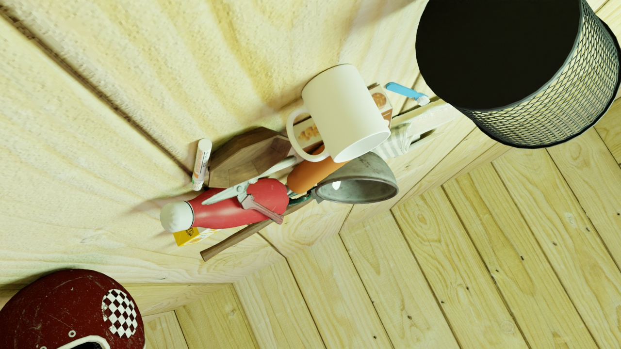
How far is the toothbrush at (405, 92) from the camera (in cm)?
70.2
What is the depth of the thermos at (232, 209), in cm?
72.6
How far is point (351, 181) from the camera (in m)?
0.75
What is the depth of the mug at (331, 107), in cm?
52.9
